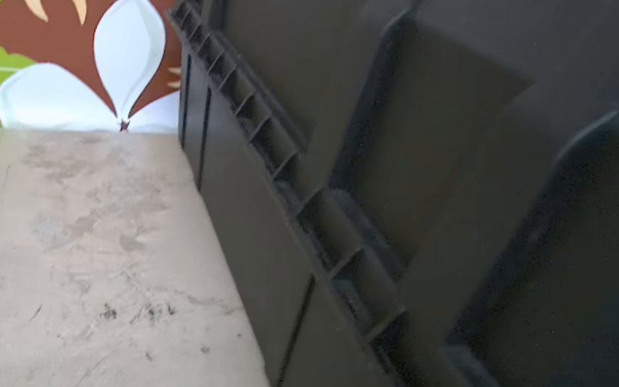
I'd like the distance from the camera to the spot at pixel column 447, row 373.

roughly 12.2 centimeters

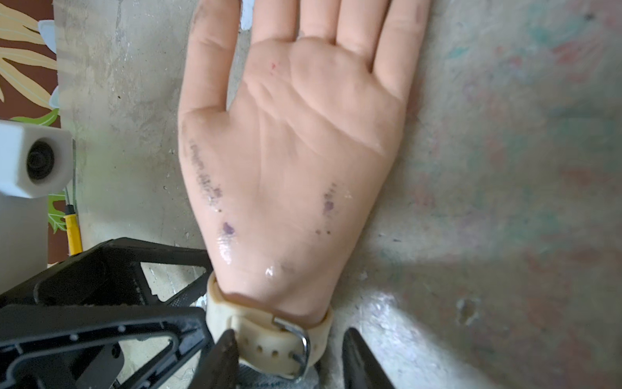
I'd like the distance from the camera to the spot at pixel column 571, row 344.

roughly 8.4 centimeters

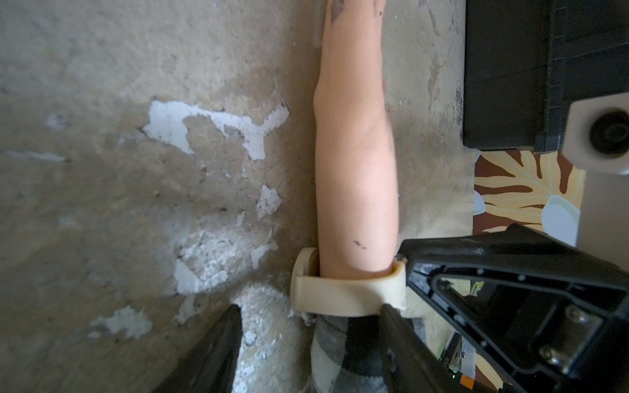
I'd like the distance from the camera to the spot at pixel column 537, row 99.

roughly 31.1 centimeters

